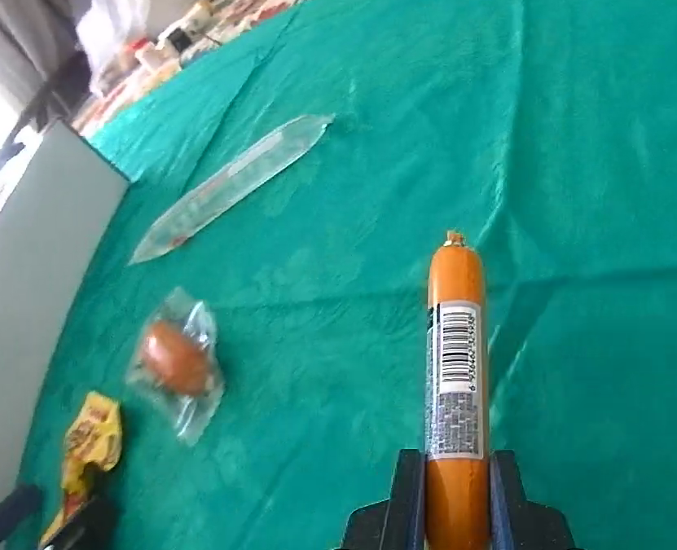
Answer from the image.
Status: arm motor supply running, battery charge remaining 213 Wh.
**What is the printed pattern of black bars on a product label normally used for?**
It is a barcode, normally scanned to identify the product, for example at a checkout.

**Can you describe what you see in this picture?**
An orange tube-shaped item with a barcode label is between dark gripper fingers above a green cloth, with a clear pointed wrapper, a small clear packet holding a reddish-brown item, a yellow wrapper and a pale panel to the left.

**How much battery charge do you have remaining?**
I have 213 Wh of battery charge remaining.

**I wonder if the point at (541, 219) is further away from the camera than the orange sausage stick seen at (456, 400).**
Yes

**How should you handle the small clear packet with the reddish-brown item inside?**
Grip it gently around the reddish-brown item, since the clear wrapper is thin and the contents could be squashed.

